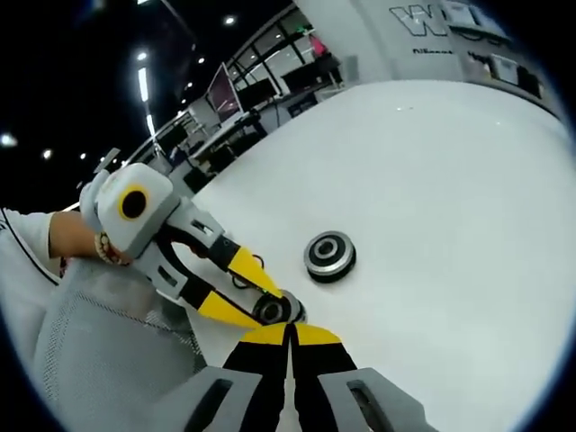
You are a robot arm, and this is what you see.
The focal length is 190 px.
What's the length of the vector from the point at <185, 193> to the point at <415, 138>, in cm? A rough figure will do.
382 centimetres
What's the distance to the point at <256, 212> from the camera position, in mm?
282 millimetres
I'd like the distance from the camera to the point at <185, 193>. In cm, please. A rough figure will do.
327 centimetres
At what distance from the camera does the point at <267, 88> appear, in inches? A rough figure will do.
86 inches
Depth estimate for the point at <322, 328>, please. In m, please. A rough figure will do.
0.09 metres
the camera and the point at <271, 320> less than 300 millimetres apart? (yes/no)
yes
